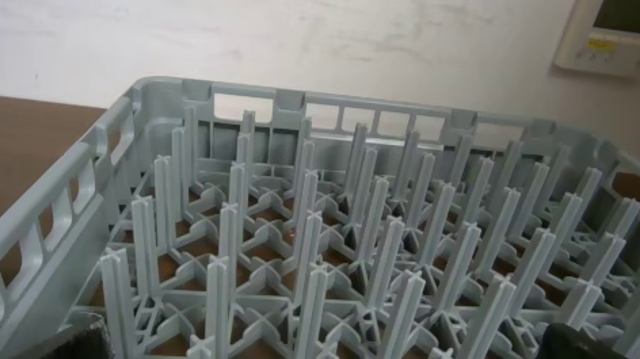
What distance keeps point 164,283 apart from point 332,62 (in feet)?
1.249

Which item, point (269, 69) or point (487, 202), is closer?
point (487, 202)

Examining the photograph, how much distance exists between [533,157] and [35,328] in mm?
500

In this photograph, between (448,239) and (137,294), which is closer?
(137,294)

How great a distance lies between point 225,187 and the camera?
0.451 m

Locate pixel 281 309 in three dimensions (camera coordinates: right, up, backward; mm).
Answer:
(-27, -92, -311)

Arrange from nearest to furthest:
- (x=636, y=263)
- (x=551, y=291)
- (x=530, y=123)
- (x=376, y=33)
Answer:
1. (x=551, y=291)
2. (x=636, y=263)
3. (x=530, y=123)
4. (x=376, y=33)

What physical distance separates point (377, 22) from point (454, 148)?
19.9 centimetres

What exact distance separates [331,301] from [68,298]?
0.173 m

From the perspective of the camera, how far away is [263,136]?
0.486m

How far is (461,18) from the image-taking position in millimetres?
564

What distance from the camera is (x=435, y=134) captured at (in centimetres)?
53.7

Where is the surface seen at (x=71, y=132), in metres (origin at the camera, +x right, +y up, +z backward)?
(-0.303, 0.058, -0.533)

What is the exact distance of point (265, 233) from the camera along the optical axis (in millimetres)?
377

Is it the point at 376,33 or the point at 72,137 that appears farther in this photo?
the point at 376,33

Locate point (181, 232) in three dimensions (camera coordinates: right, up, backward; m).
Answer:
(-0.120, -0.046, -0.378)

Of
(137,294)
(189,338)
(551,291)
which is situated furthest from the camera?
(551,291)

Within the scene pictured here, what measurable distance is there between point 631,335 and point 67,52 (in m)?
0.664

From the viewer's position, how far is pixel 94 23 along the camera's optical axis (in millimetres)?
556

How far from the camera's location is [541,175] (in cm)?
43.9

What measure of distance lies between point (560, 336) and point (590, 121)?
659mm

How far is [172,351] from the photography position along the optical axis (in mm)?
271

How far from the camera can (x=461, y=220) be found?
1.405 ft
